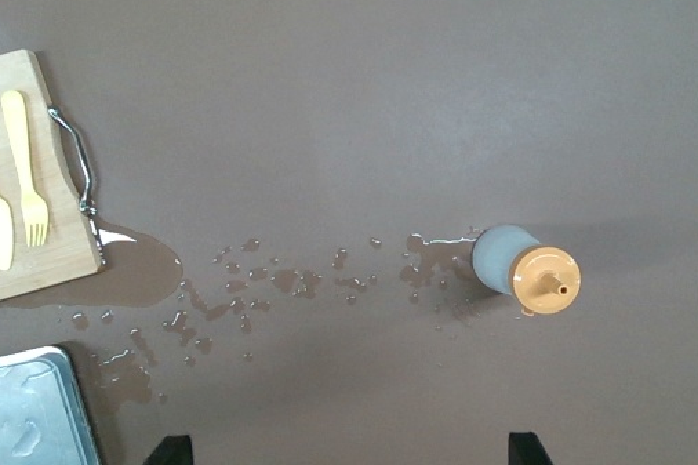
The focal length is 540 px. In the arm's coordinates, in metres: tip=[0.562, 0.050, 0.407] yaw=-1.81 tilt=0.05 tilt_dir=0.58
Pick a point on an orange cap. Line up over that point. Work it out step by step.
Orange cap: at (545, 275)
Spot straight below the gripper: (387, 268)
Error right in the picture ~ 0.126 m
Error up in the picture ~ 0.014 m
Picture right, in the arm's axes = (cos(yaw), sin(yaw)) = (cos(-1.81), sin(-1.81)) = (-0.237, -0.972)
Picture up, in the arm's axes = (-sin(yaw), cos(yaw)) = (0.972, -0.237)
Move = error right * picture right + error up * picture up = 0.126 * (-0.237, -0.972) + 0.014 * (0.972, -0.237) = (-0.016, -0.126) m
Target = tip + move = (0.562, 0.050) + (-0.016, -0.126) = (0.546, -0.076) m
Distance to move = sqrt((-0.016)**2 + (-0.126)**2) = 0.127 m
Lined up to begin with (within 0.02 m)? 0.127 >= 0.02, so no
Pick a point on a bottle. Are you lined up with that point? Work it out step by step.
Bottle: at (512, 264)
Spot straight below the gripper: (387, 268)
Error right in the picture ~ 0.104 m
Error up in the picture ~ 0.021 m
Picture right, in the arm's axes = (cos(yaw), sin(yaw)) = (cos(-1.81), sin(-1.81)) = (-0.237, -0.972)
Picture up, in the arm's axes = (-sin(yaw), cos(yaw)) = (0.972, -0.237)
Move = error right * picture right + error up * picture up = 0.104 * (-0.237, -0.972) + 0.021 * (0.972, -0.237) = (-0.004, -0.106) m
Target = tip + move = (0.562, 0.050) + (-0.004, -0.106) = (0.558, -0.056) m
Distance to move = sqrt((-0.004)**2 + (-0.106)**2) = 0.106 m
Lined up (within 0.02 m)? 0.106 >= 0.02, so no
